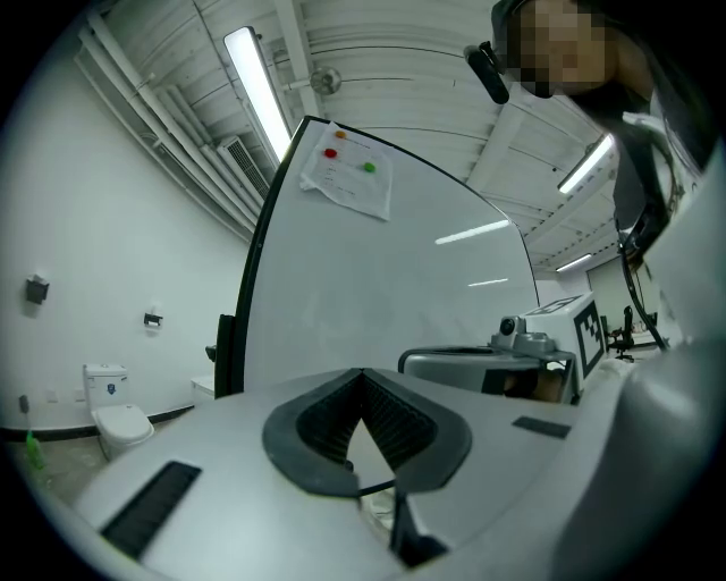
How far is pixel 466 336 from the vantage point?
0.382 m

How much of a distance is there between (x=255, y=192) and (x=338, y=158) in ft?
6.717

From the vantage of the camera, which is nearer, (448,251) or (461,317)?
(461,317)

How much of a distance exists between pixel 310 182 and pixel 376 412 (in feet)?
1.241

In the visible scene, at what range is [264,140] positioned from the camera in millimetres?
1102

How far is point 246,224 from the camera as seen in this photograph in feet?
7.078

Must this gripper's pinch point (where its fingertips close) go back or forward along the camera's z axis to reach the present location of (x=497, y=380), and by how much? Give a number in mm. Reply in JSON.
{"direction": "back", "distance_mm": 19}

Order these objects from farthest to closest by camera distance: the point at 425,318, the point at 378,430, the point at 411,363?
the point at 425,318, the point at 411,363, the point at 378,430

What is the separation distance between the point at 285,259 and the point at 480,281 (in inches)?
20.32

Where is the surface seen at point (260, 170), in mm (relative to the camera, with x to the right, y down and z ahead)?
(-1260, -1439, 1662)

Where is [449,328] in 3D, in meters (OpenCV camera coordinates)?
(0.197, 0.092, 0.362)

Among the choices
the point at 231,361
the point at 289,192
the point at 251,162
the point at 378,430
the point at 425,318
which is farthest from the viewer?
the point at 251,162

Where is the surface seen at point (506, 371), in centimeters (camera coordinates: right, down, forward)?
(9.7, 5.7, 8.9)

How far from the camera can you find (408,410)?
6.2cm

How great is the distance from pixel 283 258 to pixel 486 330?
1.751ft

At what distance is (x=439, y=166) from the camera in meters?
1.653

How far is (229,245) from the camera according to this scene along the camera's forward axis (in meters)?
2.167

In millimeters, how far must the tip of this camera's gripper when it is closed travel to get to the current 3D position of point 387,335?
193

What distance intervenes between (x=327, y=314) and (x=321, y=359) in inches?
2.72

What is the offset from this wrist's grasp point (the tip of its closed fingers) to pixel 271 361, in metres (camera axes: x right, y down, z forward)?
(-0.140, 0.052, 0.108)

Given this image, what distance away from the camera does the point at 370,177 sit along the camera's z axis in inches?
14.95

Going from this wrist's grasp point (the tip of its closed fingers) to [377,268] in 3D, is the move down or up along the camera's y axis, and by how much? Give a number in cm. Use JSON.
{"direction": "up", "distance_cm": 9.1}

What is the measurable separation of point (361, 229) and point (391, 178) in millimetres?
211

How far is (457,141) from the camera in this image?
130.9 centimetres

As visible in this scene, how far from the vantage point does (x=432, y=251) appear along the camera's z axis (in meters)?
0.395

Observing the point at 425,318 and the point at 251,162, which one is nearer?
the point at 425,318

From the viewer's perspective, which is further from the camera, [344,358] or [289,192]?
[289,192]
